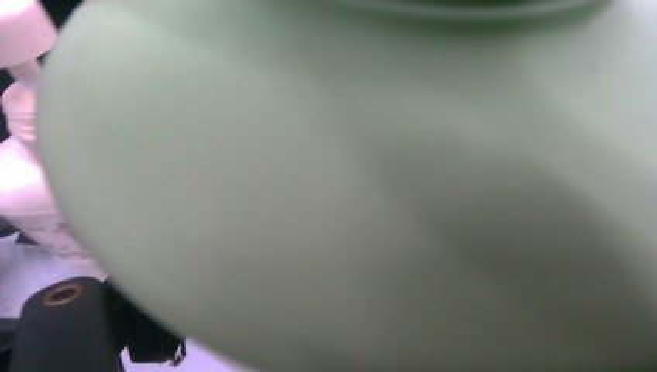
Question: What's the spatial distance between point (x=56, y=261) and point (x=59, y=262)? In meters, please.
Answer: 0.004m

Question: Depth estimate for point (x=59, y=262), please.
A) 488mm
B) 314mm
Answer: B

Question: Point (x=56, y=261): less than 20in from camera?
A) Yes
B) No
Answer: A

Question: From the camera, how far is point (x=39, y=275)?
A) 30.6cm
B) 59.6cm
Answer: A

